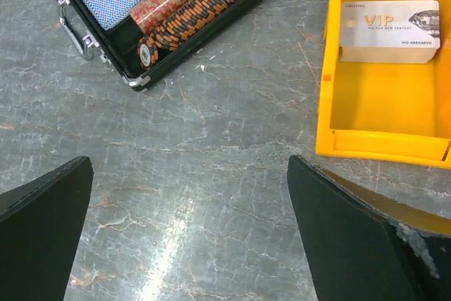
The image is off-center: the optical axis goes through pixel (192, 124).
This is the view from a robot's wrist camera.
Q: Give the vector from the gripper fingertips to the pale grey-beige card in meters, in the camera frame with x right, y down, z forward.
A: (0.198, -0.111, 0.183)
